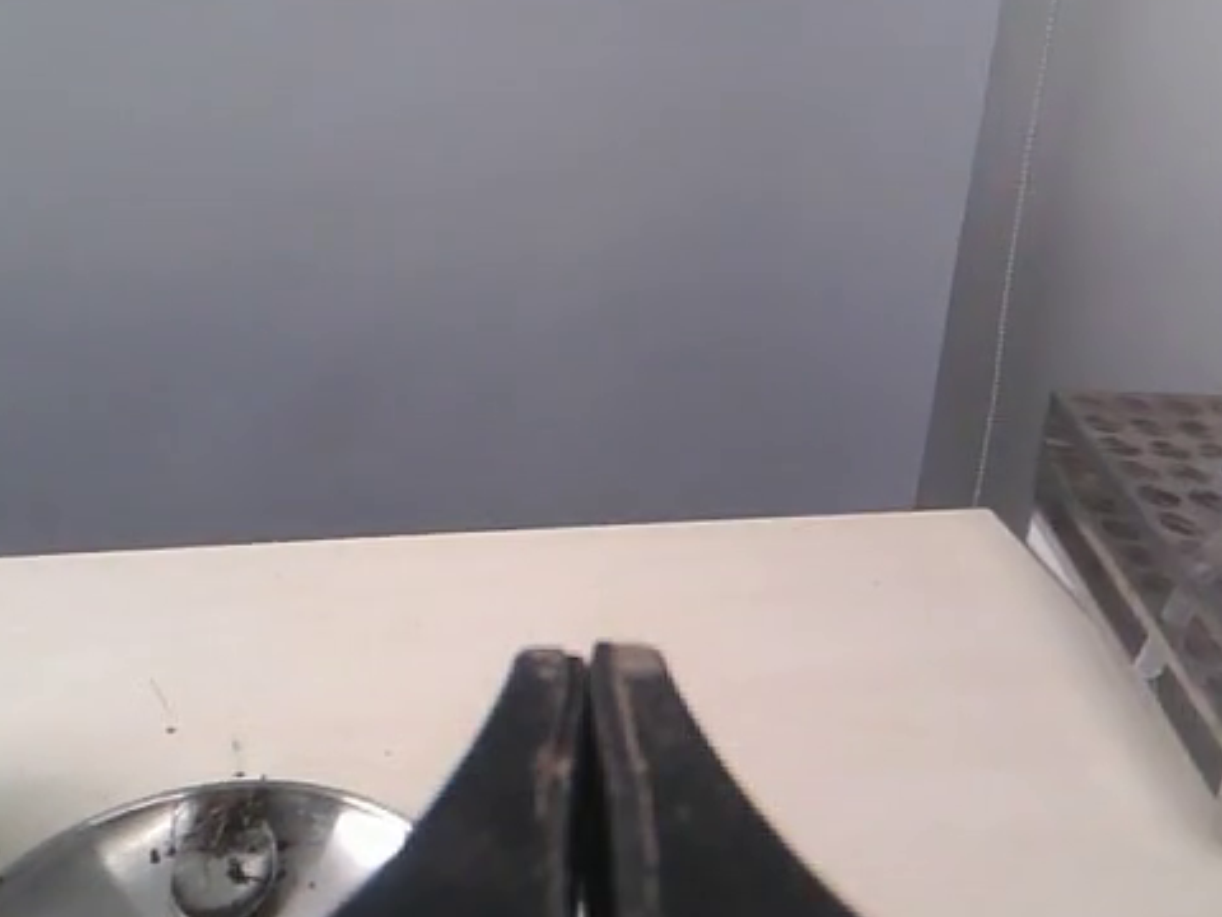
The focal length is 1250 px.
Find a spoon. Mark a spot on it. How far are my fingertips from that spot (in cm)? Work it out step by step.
Where the fingertips would meet: pixel (589, 733), depth ≈ 12.0 cm
Spoon: pixel (222, 880), depth ≈ 48.0 cm
Forward = object depth − fingertip depth = 48.0 − 12.0 = 36.0 cm
Right of the fingertips ≈ -14.1 cm
Down from the fingertips ≈ 15.0 cm
Straight-line distance = √(forward² + right² + down²) = √(36.0² + (-14.1)² + 15.0²) = 41.5 cm
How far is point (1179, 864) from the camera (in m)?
0.520
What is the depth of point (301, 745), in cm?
57.5
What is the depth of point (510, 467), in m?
1.070
